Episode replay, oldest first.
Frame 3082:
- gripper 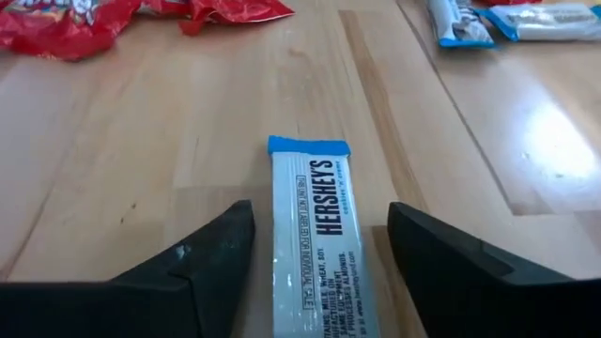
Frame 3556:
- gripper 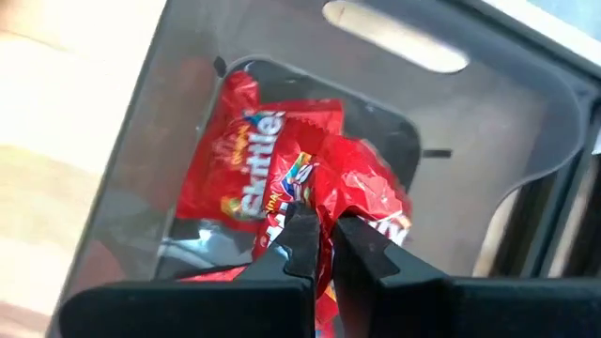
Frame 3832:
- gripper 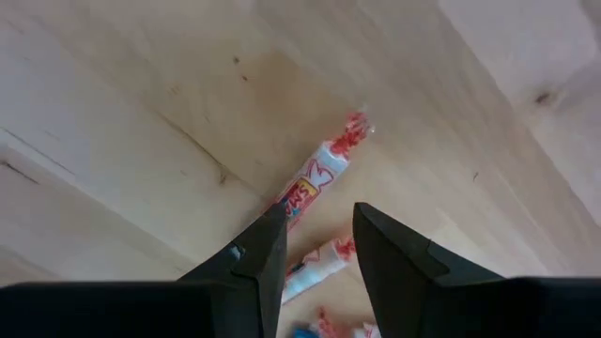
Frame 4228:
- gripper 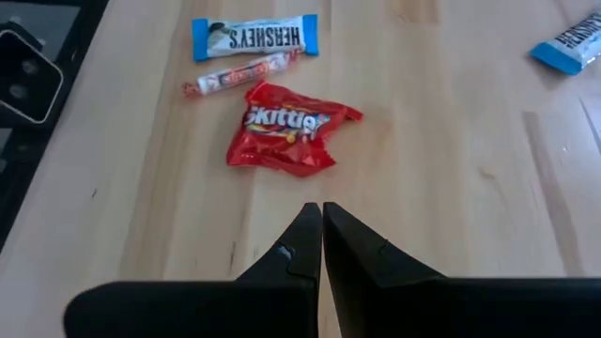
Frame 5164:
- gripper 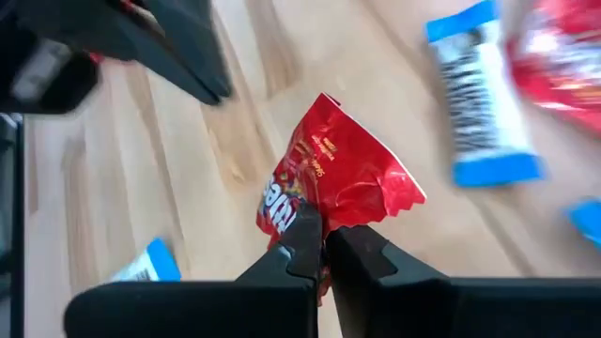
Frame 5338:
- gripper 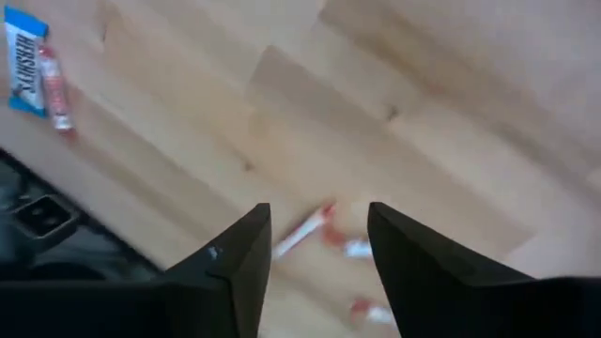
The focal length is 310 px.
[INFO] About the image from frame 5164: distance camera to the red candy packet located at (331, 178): 109 millimetres
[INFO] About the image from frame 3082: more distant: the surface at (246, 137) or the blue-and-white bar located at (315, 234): the surface at (246, 137)
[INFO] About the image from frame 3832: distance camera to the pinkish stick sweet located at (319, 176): 108 millimetres
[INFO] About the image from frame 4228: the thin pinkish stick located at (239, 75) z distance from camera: 209 millimetres
